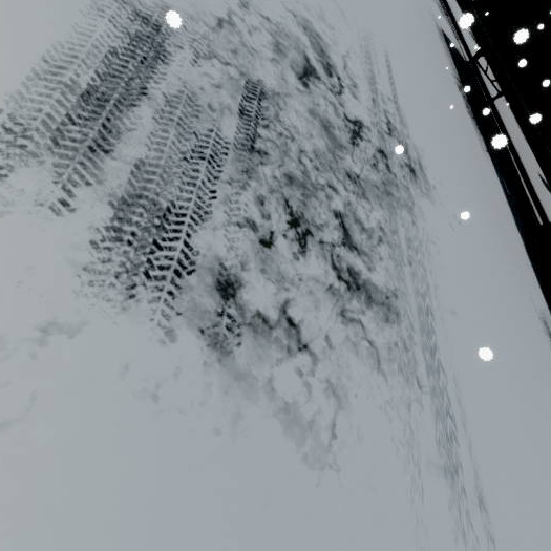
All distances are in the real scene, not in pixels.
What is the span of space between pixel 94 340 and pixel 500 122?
57.9 ft

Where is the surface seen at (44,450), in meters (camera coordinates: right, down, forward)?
(-0.93, 0.70, 1.38)

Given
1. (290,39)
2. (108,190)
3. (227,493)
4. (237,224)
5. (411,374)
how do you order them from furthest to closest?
(290,39) → (411,374) → (237,224) → (108,190) → (227,493)

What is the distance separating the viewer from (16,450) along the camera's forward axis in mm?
1322

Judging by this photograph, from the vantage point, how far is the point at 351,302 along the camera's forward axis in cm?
304

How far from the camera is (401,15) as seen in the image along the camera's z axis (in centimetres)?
1003

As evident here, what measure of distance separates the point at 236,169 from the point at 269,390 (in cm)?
171

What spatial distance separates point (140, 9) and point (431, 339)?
419cm

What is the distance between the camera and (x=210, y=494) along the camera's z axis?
1.73 m

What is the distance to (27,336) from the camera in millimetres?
1464

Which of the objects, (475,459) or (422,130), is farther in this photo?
(422,130)

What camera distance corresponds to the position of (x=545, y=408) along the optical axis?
5212 mm

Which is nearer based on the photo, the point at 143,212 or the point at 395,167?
the point at 143,212

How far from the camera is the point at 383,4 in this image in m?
8.94

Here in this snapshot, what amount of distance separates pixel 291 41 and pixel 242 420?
14.9ft

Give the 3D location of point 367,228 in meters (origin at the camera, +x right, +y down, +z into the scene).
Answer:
(1.03, -0.54, 3.76)

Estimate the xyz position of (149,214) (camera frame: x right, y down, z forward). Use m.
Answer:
(-0.78, -0.38, 2.05)

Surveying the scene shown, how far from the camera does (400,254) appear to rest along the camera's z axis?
13.1 ft

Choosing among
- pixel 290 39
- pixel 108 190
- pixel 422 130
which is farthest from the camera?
pixel 422 130

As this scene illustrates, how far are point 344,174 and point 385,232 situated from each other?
0.84 metres

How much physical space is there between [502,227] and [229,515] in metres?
8.58

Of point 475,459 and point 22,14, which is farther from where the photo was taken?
point 475,459

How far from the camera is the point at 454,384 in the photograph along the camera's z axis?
3683 millimetres
